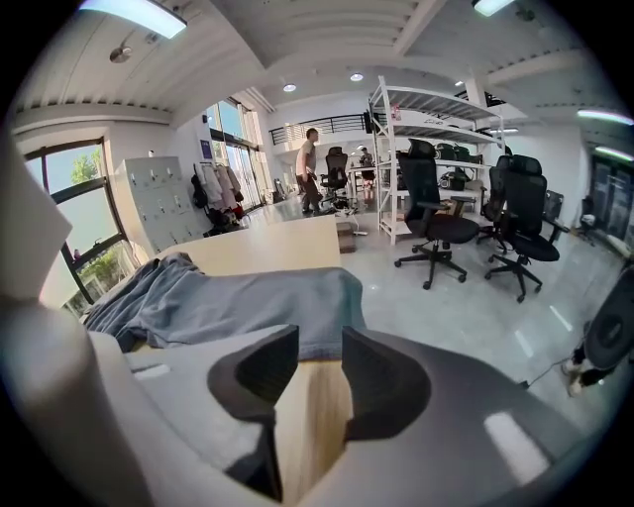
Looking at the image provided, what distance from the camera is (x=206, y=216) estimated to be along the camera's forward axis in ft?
8.383

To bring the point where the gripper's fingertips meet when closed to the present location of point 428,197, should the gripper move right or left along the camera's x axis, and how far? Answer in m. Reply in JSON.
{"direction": "right", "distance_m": 0.958}

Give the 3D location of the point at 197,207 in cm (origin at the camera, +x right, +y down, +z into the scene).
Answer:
(-226.8, -84.0, 226.3)

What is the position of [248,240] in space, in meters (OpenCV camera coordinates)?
(-0.236, -0.041, 0.465)

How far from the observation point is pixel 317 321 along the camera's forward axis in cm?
14.9

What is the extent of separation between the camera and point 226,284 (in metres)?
0.234

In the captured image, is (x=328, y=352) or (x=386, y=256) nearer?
(x=328, y=352)

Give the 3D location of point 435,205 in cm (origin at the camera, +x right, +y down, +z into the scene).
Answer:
(77.7, -31.5, 82.5)

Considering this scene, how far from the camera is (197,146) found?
2217 mm

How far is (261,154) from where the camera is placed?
5.317 m

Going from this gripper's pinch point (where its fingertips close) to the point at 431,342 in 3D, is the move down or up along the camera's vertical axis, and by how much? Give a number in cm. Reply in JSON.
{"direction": "down", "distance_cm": 48.6}

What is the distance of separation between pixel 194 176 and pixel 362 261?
10.461 feet

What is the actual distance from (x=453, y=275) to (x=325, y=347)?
1.569 meters

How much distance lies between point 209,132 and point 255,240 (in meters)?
4.248

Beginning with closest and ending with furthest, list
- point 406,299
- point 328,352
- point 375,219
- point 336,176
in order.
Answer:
point 328,352 < point 406,299 < point 375,219 < point 336,176

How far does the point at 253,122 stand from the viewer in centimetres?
470.7

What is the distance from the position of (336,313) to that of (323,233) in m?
0.276

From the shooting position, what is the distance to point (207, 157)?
8.339 feet

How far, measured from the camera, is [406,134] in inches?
59.07

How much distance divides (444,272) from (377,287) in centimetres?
69.2

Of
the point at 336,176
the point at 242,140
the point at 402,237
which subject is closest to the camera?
the point at 402,237

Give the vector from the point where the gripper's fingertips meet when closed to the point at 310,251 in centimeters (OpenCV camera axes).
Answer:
(-1.2, -5.6, 21.3)

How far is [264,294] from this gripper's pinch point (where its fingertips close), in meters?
0.115

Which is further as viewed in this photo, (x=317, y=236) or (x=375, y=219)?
(x=375, y=219)

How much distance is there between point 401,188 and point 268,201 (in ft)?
17.406

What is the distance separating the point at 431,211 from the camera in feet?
2.964

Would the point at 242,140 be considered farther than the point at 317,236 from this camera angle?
Yes
